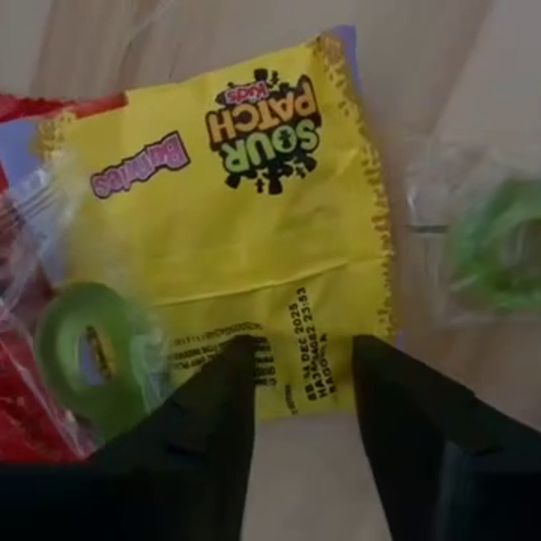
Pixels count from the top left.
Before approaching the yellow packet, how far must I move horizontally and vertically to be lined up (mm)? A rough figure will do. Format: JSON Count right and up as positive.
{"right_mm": -14, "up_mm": 34}
